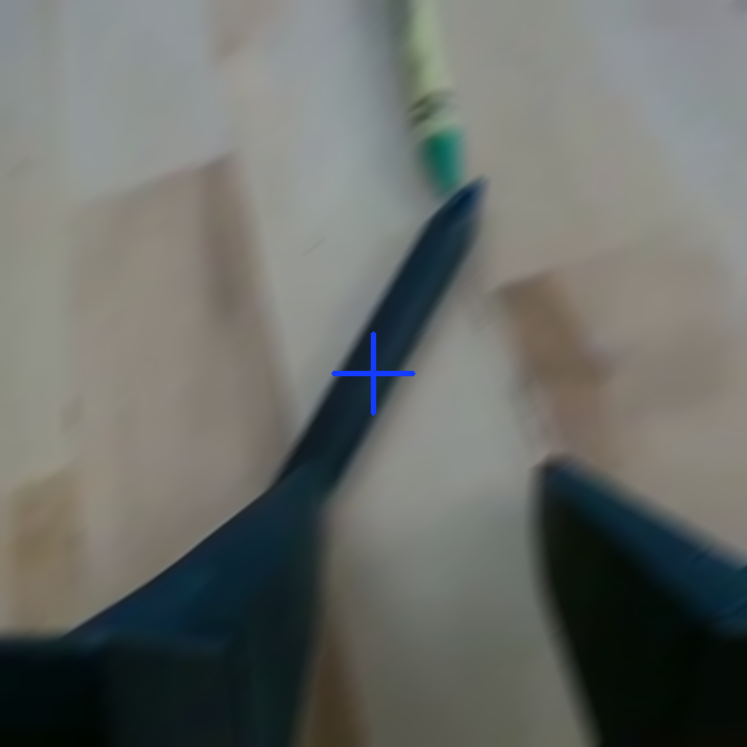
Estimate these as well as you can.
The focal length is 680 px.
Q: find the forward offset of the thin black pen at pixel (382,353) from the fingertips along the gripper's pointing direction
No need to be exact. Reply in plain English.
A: Around 3 cm forward.
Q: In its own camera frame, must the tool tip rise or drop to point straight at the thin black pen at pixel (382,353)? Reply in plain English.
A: It has to go up to point at the thin black pen at pixel (382,353).
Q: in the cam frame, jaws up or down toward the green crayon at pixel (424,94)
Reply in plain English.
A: Direction: up.
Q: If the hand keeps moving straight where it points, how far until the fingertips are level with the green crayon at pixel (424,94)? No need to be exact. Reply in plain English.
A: Roughly 7 cm.
